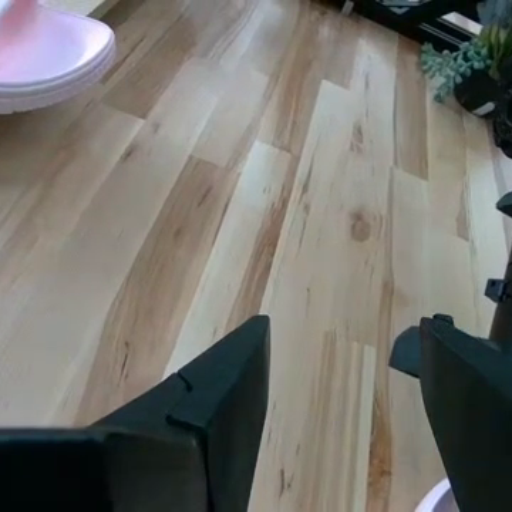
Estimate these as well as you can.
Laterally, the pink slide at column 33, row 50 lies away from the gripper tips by 7.2 inches to the left.
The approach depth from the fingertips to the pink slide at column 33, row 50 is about 8.3 inches.
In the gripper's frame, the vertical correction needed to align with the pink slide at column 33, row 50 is 3.2 inches up.
